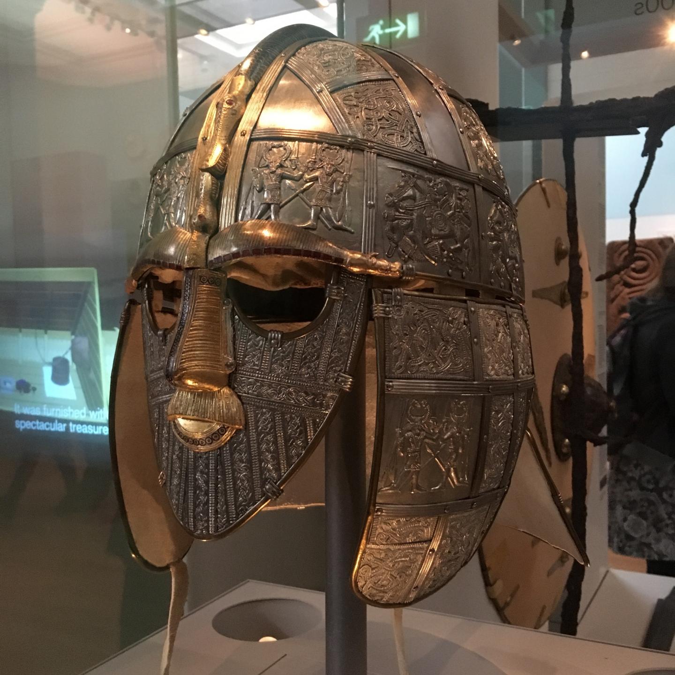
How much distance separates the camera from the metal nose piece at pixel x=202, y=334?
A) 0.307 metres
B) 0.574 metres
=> B)
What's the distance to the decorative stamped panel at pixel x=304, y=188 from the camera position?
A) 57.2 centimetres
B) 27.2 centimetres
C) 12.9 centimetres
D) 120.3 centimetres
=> A)
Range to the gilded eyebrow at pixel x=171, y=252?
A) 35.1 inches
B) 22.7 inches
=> B)
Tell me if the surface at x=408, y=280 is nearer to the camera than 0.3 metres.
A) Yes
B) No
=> B)
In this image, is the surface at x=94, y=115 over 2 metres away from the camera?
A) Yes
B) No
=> B)
